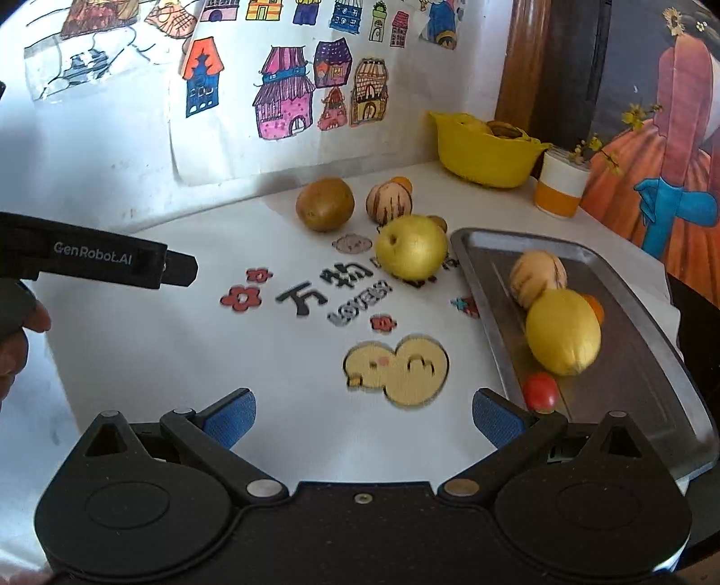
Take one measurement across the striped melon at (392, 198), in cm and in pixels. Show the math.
Real size ≈ 5.3 cm
Opposite edges: (366, 210), (412, 191)
Size in the image = √((412 - 366)² + (210 - 191)²) = 50 px
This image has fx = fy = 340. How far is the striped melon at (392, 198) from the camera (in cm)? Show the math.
Depth = focal length × real size / size in the image = 340 × 5.3 / 50 = 36.0 cm
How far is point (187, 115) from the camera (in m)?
0.248
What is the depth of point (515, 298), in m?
0.263
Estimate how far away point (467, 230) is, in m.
0.340
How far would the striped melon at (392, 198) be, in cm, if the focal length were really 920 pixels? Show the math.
Depth = focal length × real size / size in the image = 920 × 5.3 / 50 = 97.5 cm
